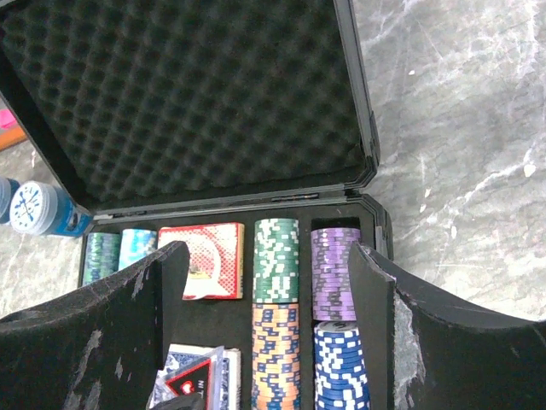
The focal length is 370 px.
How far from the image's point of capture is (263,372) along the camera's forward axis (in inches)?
11.04

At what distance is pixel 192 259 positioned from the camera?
33.5 cm

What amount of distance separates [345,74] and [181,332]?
26.2cm

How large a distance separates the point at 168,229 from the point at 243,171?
0.094 m

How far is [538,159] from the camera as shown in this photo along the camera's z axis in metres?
0.286

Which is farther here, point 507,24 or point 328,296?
point 507,24

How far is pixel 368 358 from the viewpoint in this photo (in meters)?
0.115

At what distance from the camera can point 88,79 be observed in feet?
1.118

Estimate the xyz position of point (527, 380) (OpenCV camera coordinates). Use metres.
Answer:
(0.032, 0.022, 0.045)

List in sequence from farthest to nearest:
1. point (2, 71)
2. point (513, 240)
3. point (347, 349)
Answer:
point (2, 71)
point (513, 240)
point (347, 349)

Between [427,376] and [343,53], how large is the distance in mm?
221

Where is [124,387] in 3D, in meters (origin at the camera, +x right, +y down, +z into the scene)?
(-0.036, 0.045, 0.091)

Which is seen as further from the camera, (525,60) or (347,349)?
(525,60)

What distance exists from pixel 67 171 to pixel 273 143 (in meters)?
0.242

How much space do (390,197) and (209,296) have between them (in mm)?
183

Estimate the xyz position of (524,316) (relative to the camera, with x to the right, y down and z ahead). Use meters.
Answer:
(0.189, 0.084, 0.272)

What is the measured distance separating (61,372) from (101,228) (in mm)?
379

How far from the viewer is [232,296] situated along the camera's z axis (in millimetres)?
315

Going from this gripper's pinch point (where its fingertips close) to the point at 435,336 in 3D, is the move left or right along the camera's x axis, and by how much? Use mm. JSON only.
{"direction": "right", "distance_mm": 30}

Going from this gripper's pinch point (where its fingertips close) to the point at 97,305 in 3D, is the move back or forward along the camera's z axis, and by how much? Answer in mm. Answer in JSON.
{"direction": "back", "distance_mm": 67}

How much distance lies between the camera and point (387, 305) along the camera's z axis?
9.2 cm

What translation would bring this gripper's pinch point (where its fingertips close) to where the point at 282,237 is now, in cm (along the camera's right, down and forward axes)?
(1.0, 0.9, 15.1)

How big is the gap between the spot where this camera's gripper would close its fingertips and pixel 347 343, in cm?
14.8

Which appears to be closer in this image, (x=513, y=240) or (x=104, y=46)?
(x=513, y=240)

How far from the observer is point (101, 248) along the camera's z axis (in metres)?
0.391

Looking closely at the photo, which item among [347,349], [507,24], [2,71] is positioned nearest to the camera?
[347,349]

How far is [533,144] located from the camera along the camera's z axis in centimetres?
28.9
